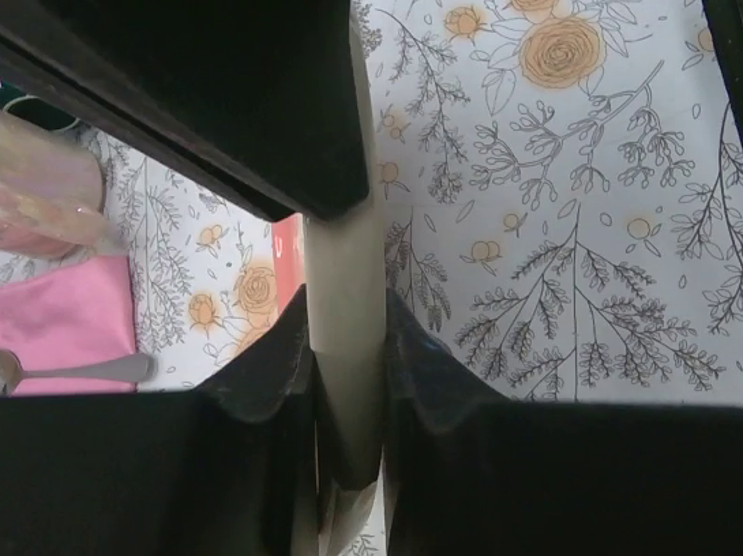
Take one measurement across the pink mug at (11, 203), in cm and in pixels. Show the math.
Real span ~ 7.8 cm
Edge pixels: (3, 248), (27, 123)
Span in the image = sqrt((27 - 3)**2 + (248 - 123)**2) = 127 px
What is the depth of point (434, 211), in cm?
27.2
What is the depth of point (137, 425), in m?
0.03
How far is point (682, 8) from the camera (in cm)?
24.7
